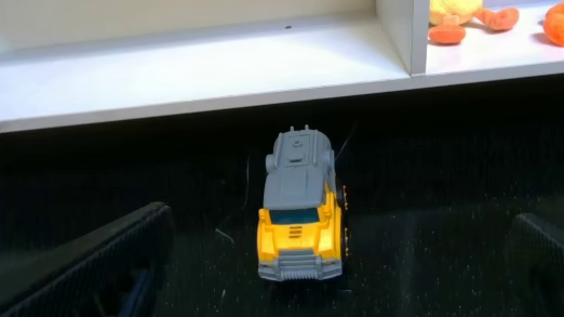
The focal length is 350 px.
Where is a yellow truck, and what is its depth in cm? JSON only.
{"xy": [301, 232], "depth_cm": 22.8}
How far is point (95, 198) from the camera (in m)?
0.347
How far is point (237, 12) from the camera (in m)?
0.447
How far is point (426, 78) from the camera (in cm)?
29.1
